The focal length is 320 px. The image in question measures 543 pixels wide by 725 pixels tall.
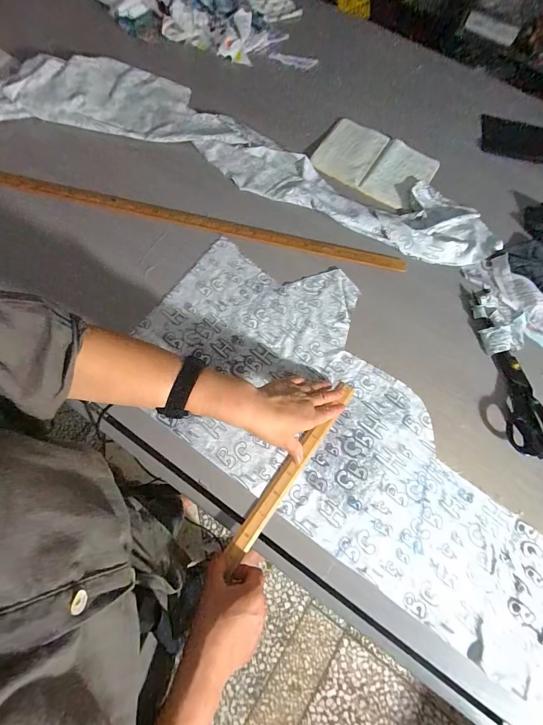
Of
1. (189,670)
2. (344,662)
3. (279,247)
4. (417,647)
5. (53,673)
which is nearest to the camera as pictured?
(53,673)

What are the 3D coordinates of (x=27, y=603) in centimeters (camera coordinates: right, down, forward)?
(-13.5, 13.4, 17.9)

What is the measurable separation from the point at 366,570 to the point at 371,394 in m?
0.248

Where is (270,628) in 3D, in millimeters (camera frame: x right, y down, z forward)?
(-2, 885, 1078)

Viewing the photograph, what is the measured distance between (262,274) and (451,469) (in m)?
0.449

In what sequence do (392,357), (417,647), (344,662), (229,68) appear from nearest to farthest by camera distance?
(417,647), (392,357), (229,68), (344,662)

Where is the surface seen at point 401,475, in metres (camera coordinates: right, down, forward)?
(0.196, 0.169, 0.488)

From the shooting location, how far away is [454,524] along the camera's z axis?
470mm

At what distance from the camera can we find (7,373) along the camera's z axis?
10.08 inches

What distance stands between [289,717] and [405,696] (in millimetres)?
380

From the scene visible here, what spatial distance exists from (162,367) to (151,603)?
0.232 m

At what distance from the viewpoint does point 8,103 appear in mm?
683

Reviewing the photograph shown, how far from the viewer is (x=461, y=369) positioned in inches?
21.74

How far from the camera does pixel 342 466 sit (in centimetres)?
48.6

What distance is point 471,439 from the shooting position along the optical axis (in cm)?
51.0

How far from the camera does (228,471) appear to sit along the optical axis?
472 mm

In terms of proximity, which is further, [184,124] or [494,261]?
[184,124]

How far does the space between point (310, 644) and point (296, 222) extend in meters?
1.289

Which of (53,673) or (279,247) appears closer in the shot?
(53,673)

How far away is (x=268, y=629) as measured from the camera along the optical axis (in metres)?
1.078

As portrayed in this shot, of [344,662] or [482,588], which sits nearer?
[482,588]

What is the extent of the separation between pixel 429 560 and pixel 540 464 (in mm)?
232

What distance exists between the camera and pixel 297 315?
57.3 centimetres
